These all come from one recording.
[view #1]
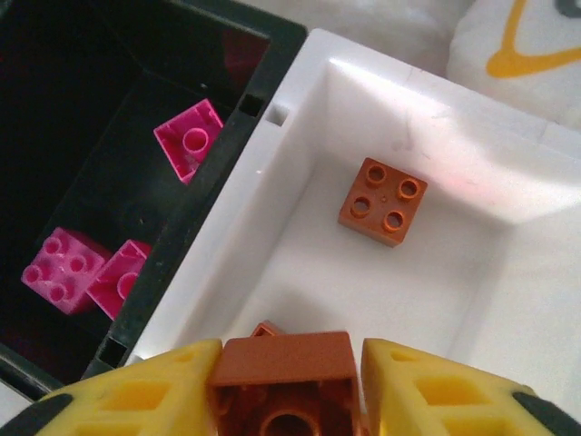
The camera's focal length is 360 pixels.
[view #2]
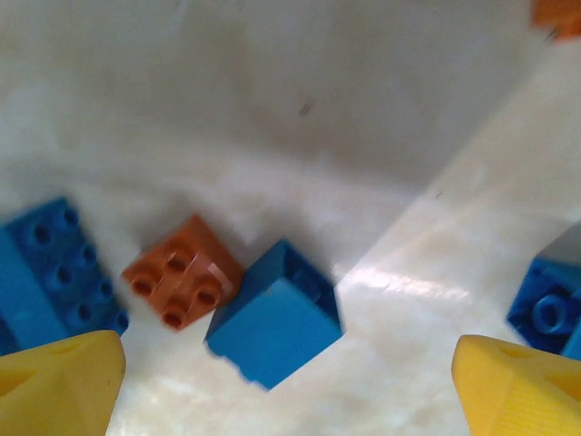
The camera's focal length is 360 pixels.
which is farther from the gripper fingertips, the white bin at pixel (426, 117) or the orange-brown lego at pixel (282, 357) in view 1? white bin
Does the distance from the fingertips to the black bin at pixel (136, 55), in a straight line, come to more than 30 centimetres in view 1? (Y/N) N
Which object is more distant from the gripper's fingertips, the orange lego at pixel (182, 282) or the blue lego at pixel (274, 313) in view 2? orange lego
